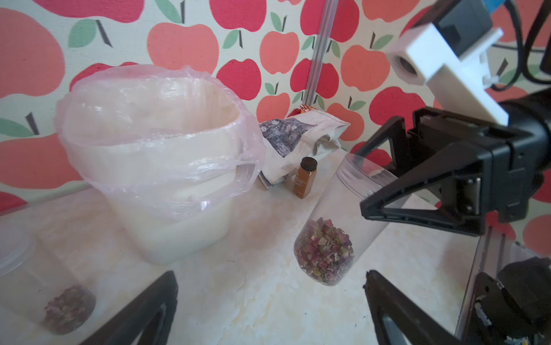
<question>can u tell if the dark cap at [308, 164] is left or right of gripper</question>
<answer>The answer is right.</answer>
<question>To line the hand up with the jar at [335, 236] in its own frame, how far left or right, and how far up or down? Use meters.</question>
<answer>To line the gripper up with the jar at [335, 236] in its own frame, it should move 0.062 meters to the right and 0.051 meters down.</answer>
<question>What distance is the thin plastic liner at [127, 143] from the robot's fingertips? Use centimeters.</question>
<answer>19.6 centimeters from the fingertips.</answer>
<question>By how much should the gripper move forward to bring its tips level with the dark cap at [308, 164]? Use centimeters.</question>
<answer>38.7 centimeters from the fingertips.</answer>
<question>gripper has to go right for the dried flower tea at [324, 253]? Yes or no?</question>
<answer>yes</answer>
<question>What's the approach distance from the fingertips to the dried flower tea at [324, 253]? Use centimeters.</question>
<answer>7.7 centimeters ahead.</answer>
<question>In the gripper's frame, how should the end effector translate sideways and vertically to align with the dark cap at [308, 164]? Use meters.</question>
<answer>The sideways and vertical offset from the gripper's axis to the dark cap at [308, 164] is 0.096 meters to the right and 0.127 meters down.</answer>
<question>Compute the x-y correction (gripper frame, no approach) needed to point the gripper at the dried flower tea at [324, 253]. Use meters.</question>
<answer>It's 0.054 meters to the right and 0.072 meters down.</answer>
